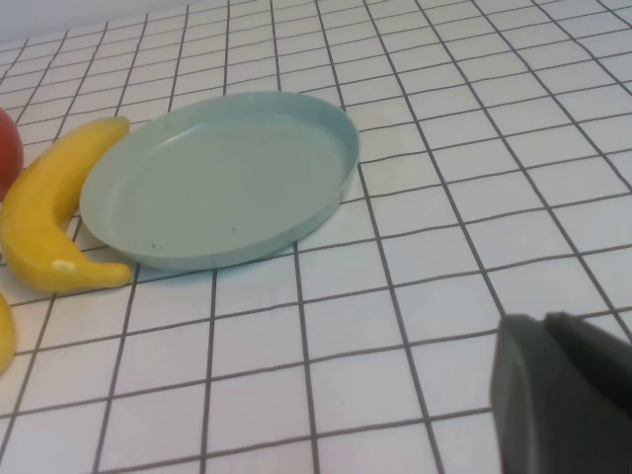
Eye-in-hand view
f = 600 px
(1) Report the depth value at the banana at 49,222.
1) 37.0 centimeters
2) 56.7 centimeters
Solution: 1) 37.0 centimeters
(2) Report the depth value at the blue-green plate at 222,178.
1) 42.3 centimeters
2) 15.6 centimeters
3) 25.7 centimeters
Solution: 1) 42.3 centimeters
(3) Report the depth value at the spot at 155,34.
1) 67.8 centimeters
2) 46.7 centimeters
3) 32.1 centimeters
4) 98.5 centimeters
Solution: 1) 67.8 centimeters
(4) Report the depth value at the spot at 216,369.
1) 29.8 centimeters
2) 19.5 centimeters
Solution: 1) 29.8 centimeters
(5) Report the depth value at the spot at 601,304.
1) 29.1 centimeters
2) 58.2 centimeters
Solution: 1) 29.1 centimeters
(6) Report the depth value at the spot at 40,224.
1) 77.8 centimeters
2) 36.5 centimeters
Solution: 2) 36.5 centimeters
